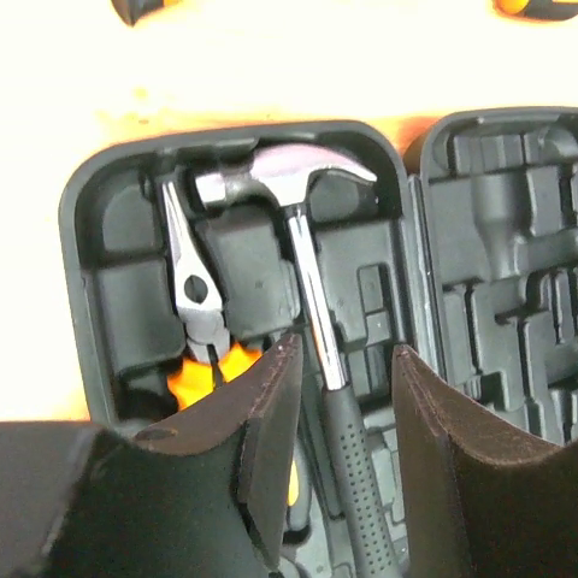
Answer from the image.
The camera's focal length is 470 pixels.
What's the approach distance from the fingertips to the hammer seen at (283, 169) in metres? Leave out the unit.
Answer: 0.080
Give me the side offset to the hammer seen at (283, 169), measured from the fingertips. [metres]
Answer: left by 0.028
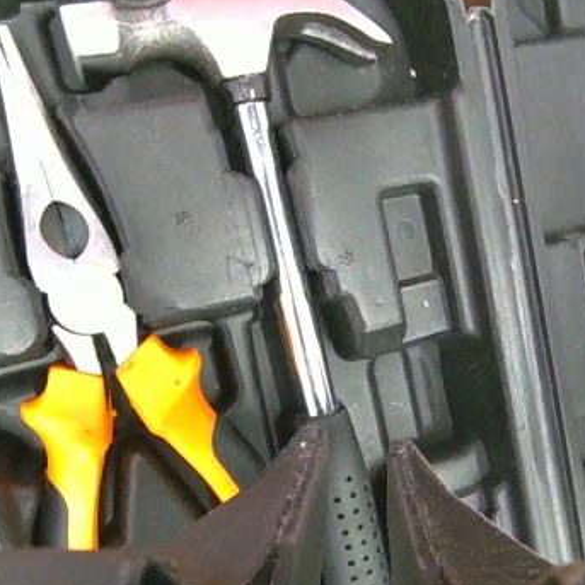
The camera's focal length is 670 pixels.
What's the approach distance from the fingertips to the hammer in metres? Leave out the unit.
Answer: 0.070
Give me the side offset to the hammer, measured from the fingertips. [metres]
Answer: left by 0.033
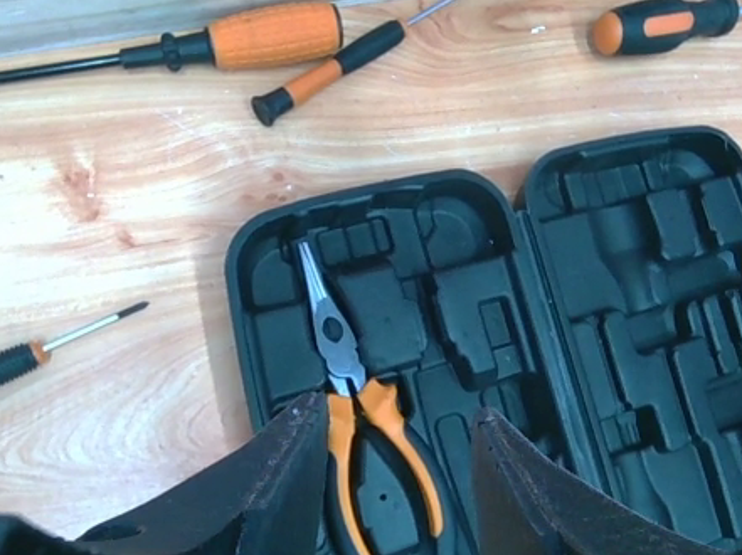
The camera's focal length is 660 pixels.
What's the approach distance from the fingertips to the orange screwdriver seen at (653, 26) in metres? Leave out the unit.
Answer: 0.290
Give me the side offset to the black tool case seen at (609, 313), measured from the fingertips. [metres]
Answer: right by 0.107
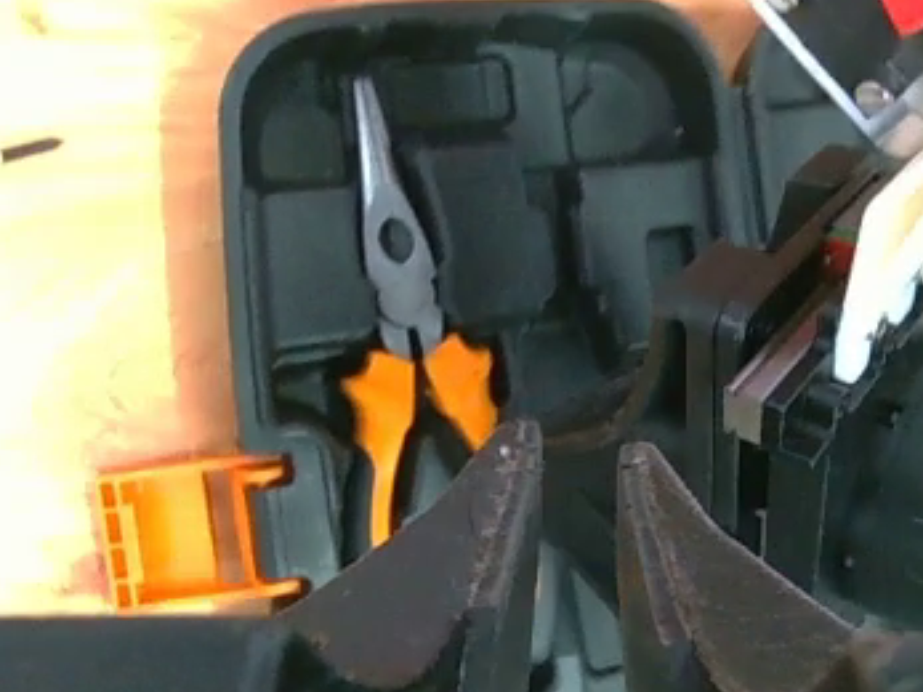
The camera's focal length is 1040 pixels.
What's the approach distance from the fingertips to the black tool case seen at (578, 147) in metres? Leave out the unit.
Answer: 0.160
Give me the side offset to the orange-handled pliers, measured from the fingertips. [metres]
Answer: left by 0.051
